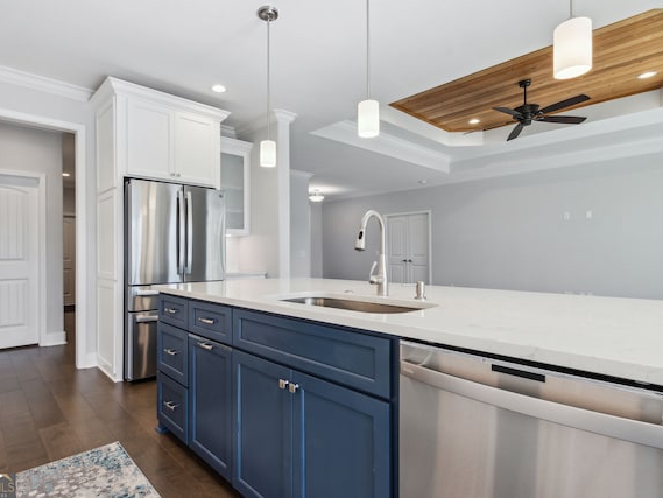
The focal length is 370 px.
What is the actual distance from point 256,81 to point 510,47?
6.76ft

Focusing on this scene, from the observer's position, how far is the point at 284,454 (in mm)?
1340

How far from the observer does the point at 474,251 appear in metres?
7.47

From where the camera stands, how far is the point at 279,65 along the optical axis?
3.07 m

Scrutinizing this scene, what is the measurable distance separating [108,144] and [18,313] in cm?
249

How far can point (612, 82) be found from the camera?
13.2 feet

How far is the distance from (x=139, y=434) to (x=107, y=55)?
9.05ft

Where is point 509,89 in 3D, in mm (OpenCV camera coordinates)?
(1903, -1711, 4101)

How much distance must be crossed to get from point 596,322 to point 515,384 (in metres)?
0.41

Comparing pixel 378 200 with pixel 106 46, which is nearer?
pixel 106 46

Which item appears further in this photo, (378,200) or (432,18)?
(378,200)

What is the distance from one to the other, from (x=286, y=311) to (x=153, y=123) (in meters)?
2.78

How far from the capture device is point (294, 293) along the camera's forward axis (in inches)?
74.5

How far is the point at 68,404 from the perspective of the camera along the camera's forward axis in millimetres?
2598

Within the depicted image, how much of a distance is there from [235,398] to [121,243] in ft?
7.14

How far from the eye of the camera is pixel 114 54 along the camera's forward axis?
111 inches

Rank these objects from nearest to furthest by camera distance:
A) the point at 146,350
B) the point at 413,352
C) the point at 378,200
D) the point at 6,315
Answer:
the point at 413,352
the point at 146,350
the point at 6,315
the point at 378,200

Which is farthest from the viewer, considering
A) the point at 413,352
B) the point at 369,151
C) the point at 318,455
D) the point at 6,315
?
the point at 369,151

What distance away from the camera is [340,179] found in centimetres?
749

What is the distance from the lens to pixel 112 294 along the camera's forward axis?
3.15m

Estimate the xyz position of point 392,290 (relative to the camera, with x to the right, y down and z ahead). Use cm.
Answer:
(31, 22, 194)

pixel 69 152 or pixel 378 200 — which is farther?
pixel 378 200

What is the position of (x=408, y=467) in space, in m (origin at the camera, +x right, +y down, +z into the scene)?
(0.21, 0.59, 1.03)
